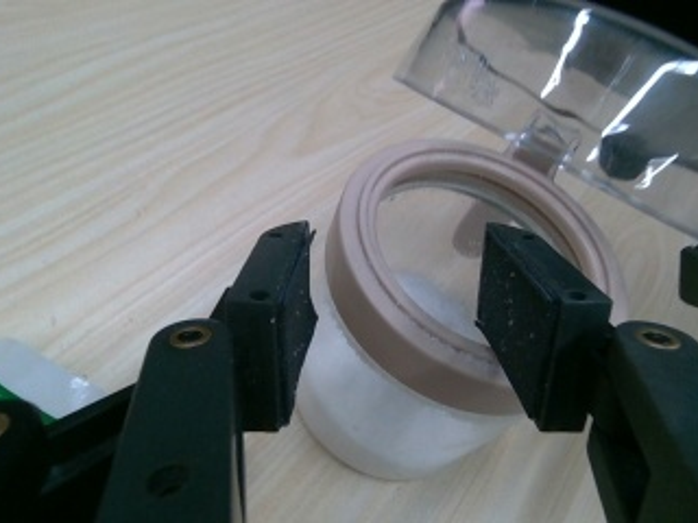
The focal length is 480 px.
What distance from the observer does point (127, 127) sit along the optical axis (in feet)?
0.800

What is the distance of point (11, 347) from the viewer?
0.439ft

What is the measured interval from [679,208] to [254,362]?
0.335 ft

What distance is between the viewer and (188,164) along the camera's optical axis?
9.37 inches

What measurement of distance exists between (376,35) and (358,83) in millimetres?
69

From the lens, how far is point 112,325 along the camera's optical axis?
0.598 feet

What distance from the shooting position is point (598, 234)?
0.396 ft

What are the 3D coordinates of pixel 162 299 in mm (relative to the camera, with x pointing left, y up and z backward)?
(75, -15, -193)

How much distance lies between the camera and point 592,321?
0.074m

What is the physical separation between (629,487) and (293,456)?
12.6 centimetres

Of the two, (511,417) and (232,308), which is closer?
(232,308)

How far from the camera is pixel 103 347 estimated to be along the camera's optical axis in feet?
0.580

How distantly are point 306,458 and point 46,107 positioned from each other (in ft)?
0.694

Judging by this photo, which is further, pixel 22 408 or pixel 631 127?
pixel 631 127

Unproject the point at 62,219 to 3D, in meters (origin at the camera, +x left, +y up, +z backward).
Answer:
(0.122, 0.018, -0.205)

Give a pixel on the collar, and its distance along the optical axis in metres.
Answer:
(415, 317), 0.110 metres

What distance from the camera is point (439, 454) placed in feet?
0.478

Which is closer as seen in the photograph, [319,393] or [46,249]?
[319,393]
